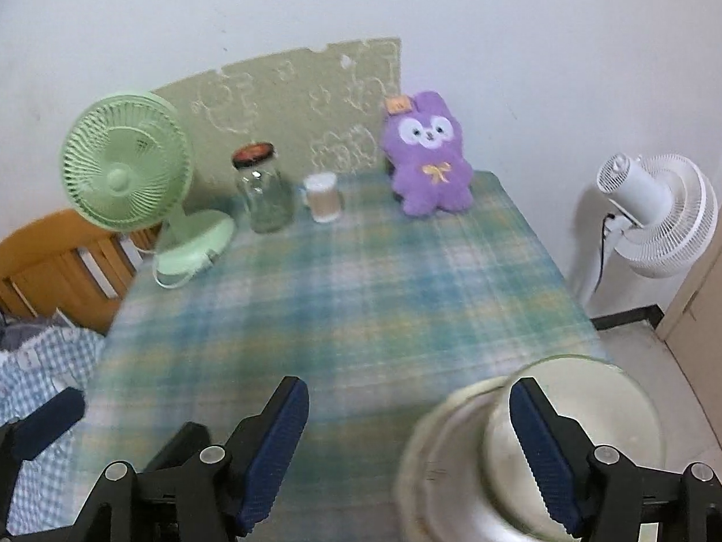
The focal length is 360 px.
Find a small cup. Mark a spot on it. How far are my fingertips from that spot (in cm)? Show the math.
Where the fingertips would meet: pixel (411, 389), depth ~ 12.9 cm
Small cup: pixel (323, 199), depth ~ 55.5 cm
Forward = object depth - fingertip depth = 55.5 - 12.9 = 42.6 cm
Right of the fingertips ~ -13.9 cm
Down from the fingertips ~ -18.6 cm
Straight-line distance = sqrt(forward**2 + right**2 + down**2) = sqrt(42.6**2 + (-13.9)**2 + (-18.6)**2) = 48.5 cm
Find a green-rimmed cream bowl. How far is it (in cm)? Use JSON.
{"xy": [595, 415], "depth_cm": 21.8}
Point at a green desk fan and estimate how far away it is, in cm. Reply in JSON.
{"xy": [128, 173], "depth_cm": 34.2}
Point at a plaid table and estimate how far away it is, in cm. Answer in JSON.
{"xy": [342, 311], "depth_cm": 44.8}
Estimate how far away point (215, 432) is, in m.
0.329
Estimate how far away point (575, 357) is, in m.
0.228
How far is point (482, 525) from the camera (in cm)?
22.4
